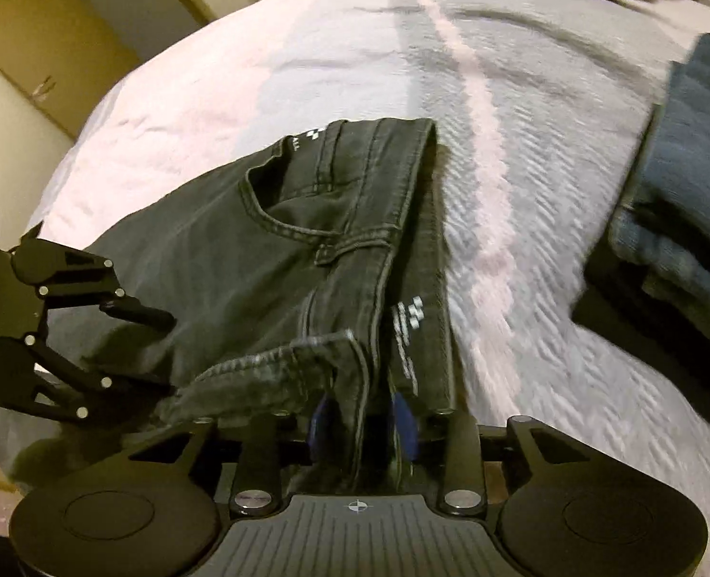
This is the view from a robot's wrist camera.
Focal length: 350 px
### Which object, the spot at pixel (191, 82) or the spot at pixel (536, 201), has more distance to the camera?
spot at pixel (191, 82)

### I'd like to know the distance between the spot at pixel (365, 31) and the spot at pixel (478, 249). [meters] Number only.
0.436

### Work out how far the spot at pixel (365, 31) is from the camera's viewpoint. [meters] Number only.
0.438

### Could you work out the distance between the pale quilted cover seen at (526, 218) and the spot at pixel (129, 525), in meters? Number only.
0.249

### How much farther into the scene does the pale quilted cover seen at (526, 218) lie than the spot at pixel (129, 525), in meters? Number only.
0.177

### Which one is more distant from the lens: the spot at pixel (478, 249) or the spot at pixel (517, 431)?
spot at pixel (478, 249)

